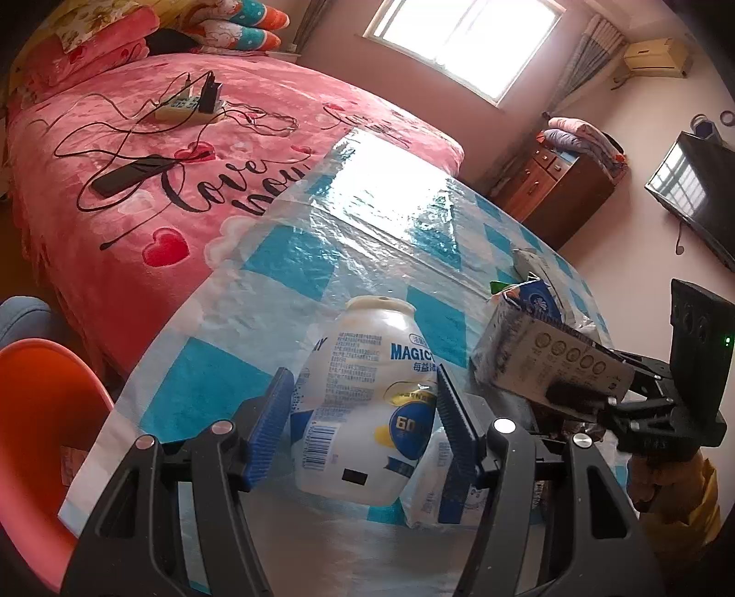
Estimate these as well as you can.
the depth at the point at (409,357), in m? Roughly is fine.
0.11 meters
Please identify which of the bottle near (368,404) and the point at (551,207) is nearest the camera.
the bottle near (368,404)
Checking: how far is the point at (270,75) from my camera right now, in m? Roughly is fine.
0.89 meters
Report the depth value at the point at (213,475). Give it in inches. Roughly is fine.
2 inches
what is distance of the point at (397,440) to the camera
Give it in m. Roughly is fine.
0.09 meters
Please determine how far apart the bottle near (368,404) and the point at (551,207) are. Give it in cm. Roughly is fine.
172 centimeters
